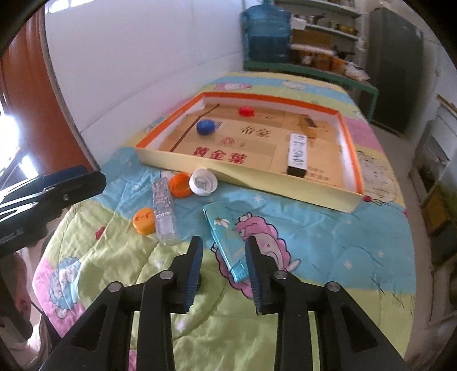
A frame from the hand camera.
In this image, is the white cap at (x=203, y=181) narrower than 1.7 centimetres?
No
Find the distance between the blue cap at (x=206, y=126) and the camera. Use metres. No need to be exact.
Looks like 0.27 metres.
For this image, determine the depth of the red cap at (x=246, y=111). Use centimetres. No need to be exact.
31 centimetres, roughly.
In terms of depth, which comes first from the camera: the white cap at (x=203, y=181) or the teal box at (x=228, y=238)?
The teal box is closer.
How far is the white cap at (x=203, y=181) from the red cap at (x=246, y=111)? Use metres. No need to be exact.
Straight line: 0.19 metres.
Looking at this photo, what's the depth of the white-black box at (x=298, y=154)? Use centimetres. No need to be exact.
Depth: 21 centimetres.
